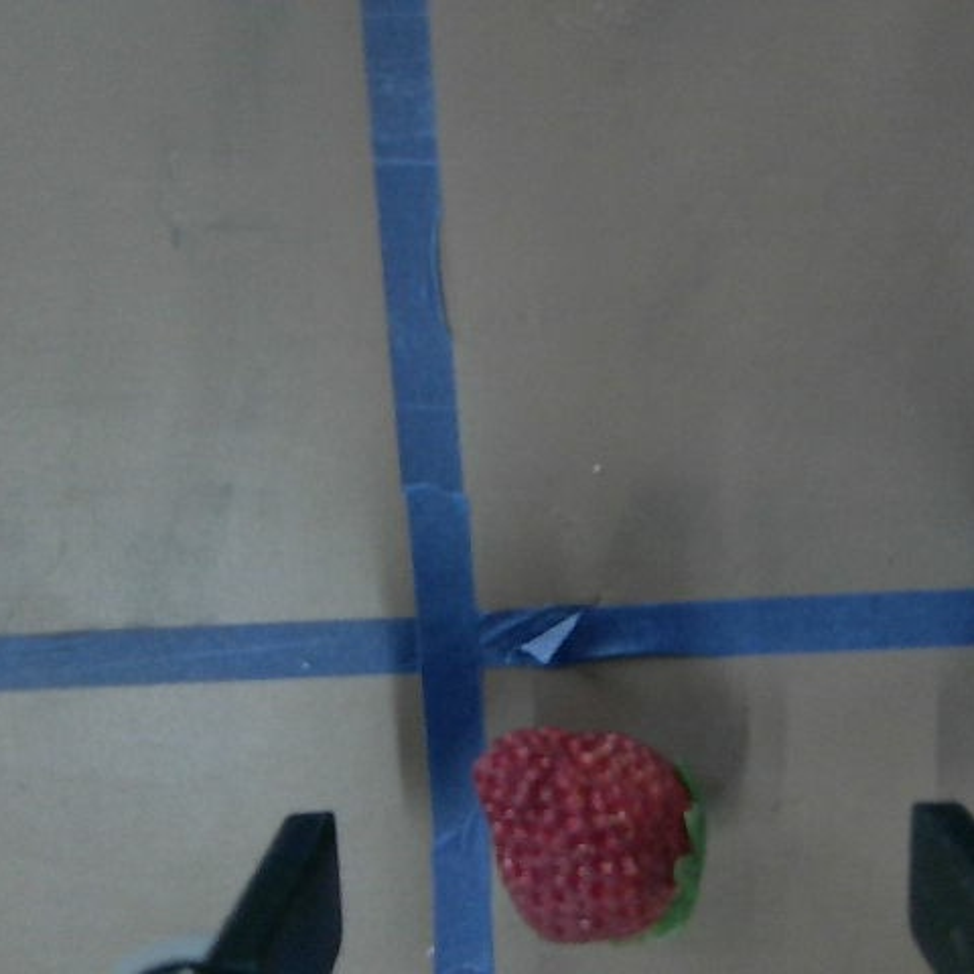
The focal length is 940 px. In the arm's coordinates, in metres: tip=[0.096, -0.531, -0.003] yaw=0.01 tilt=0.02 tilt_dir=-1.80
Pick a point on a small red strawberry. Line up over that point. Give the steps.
Small red strawberry: pixel (595, 820)
Where the gripper would land: (618, 829)
Error right in the picture ≈ -0.005 m
Error up in the picture ≈ 0.012 m
Picture right, in the arm's axes = (cos(yaw), sin(yaw)) = (cos(0.01), sin(0.01)) = (1.000, 0.010)
Picture up, in the arm's axes = (-sin(yaw), cos(yaw)) = (-0.010, 1.000)
Move = error right · picture right + error up · picture up = -0.005 · (1.000, 0.010) + 0.012 · (-0.010, 1.000) = (-0.005, 0.012) m
Goal = tip + move = (0.096, -0.531) + (-0.005, 0.012) = (0.091, -0.519) m
Length of the move = √((-0.005)² + 0.012²) = 0.013 m
Lined up before moving (within 0.02 m)? 0.013 < 0.02, so yes
